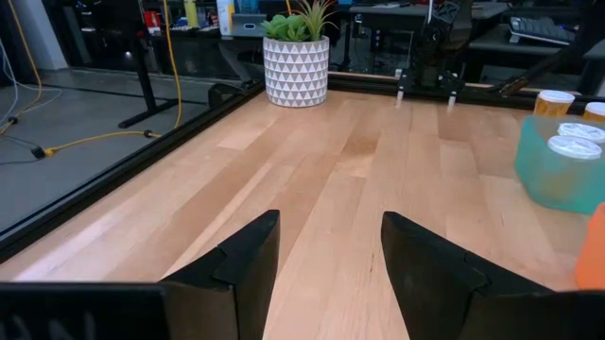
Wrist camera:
Horizontally, the white cap located at (577, 147) is offset from the gripper to the right.
The forward offset of the white cap located at (577, 147) from the gripper's fingertips along the approach axis is 21 cm.
